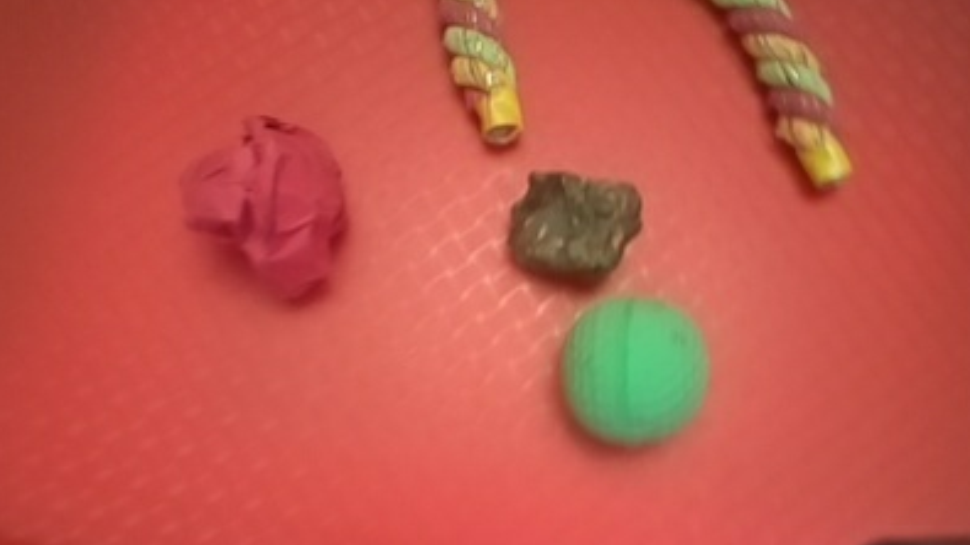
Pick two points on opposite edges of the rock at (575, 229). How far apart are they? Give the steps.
Actual size ~ 3.4 cm
Opposite edges: (512, 219), (633, 240)
Size in pixels = sqrt((633 - 512)**2 + (240 - 219)**2) = 123 px
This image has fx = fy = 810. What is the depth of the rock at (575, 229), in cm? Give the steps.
Distance = focal length * actual size / size in pixels = 810 * 3.4 / 123 = 22.4 cm
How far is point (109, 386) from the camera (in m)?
0.234
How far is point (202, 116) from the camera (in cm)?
24.5
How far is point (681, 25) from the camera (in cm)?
25.5
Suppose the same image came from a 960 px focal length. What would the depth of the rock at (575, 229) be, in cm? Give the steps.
Distance = focal length * actual size / size in pixels = 960 * 3.4 / 123 = 26.5 cm
